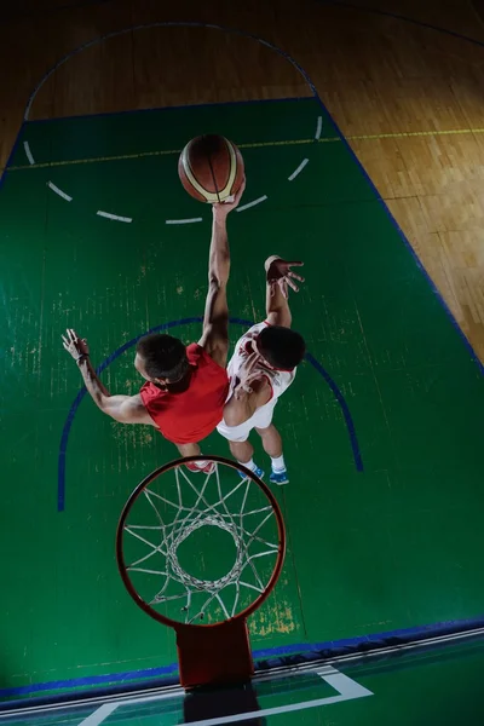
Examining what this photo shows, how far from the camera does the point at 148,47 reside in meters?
6.45

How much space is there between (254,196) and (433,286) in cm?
183

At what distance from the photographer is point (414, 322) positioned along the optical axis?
452 centimetres

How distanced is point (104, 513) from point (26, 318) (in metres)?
1.81

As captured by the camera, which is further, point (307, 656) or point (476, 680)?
point (307, 656)

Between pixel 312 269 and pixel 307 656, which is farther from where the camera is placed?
pixel 312 269

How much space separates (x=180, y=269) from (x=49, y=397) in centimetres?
153

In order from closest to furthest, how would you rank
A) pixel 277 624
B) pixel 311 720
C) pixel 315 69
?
pixel 311 720 → pixel 277 624 → pixel 315 69

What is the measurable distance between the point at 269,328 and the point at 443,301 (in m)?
2.42

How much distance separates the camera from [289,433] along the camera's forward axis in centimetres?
402

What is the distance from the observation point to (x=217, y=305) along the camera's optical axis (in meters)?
3.13

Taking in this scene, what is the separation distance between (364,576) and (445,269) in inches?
108

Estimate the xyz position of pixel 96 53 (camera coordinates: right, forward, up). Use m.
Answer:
(-1.69, 6.35, 3.59)

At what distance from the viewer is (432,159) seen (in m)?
5.53

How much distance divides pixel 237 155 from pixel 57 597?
3079 millimetres

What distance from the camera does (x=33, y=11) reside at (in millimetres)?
6785

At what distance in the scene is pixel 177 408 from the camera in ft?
8.95

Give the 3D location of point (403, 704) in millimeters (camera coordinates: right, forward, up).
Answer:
(603, 2039, -1275)

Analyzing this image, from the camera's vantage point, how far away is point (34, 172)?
210 inches

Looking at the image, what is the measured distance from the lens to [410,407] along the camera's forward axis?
4.15m

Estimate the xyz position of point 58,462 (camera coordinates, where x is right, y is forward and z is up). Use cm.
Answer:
(-131, 392, -72)

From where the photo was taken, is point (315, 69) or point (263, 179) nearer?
point (263, 179)

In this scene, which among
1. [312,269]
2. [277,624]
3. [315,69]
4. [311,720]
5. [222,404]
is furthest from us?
[315,69]
